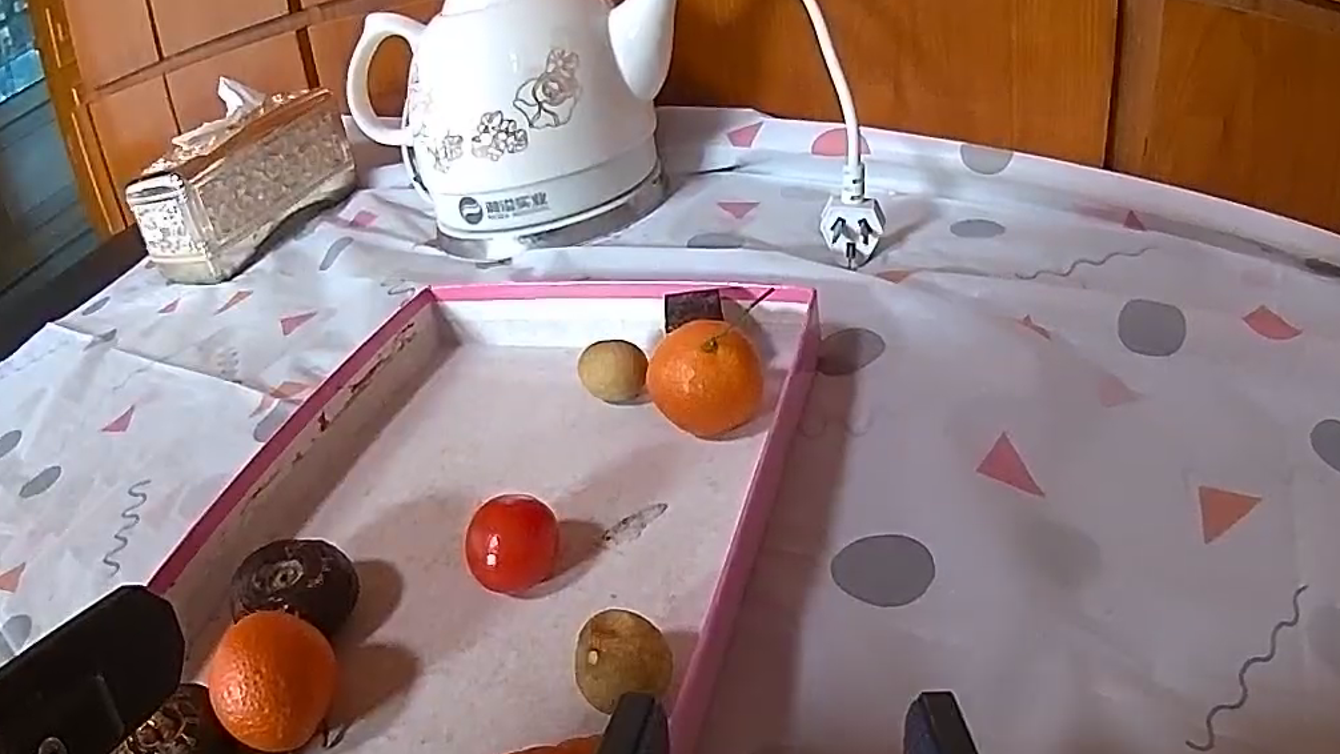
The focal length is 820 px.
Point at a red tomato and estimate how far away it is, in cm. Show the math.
Pixel: (510, 541)
Opposite edges: (512, 494), (512, 596)
Size in the image = 596 − 494 = 102 px
Real size ≈ 3.0 cm
Distance from the camera = focal length × real size / size in the image = 820 × 3.0 / 102 = 24.1 cm
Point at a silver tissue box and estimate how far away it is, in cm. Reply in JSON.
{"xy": [244, 185], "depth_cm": 48.0}
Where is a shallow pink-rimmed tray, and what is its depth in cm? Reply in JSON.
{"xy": [750, 525], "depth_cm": 22.7}
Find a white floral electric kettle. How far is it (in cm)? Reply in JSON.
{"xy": [537, 112], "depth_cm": 38.8}
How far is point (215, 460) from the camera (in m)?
0.310
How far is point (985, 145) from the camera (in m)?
0.437
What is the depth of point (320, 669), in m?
0.189
